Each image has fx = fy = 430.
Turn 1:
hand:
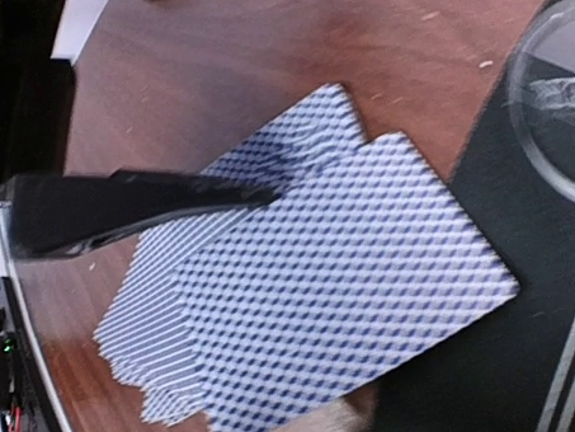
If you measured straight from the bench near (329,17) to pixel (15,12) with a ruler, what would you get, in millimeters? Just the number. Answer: 113
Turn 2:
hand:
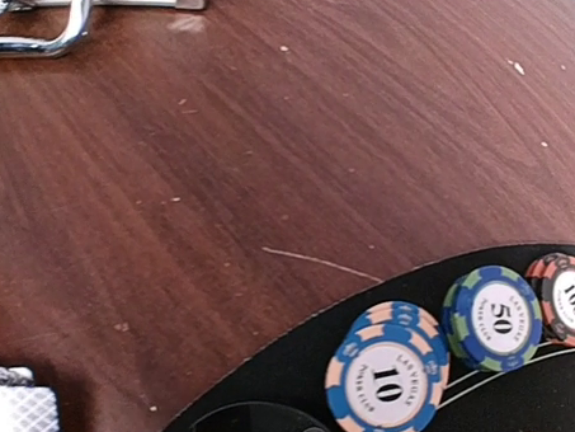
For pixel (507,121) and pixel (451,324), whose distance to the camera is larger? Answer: pixel (507,121)
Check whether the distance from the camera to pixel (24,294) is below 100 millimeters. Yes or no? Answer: no
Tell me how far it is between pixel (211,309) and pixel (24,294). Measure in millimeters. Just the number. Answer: 69
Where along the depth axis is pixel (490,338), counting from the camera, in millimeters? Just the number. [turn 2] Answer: 135
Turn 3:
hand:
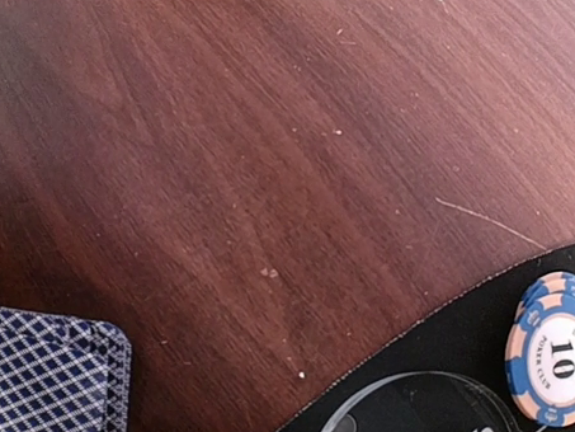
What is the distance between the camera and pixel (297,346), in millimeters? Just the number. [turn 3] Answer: 110
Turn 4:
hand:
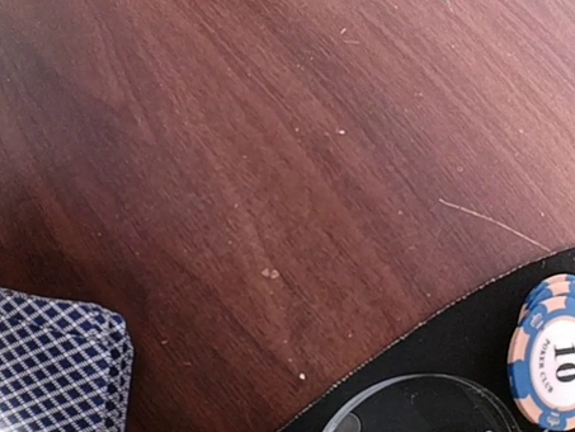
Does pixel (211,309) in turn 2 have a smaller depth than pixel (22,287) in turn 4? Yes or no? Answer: no
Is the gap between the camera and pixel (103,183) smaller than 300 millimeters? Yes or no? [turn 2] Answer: yes
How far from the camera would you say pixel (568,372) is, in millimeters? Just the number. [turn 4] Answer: 99
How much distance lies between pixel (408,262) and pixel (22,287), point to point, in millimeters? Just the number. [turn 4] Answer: 113
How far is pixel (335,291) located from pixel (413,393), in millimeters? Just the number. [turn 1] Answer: 35
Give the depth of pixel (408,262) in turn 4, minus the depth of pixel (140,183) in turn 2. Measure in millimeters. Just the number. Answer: -36
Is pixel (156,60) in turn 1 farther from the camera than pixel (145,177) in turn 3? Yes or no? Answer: yes
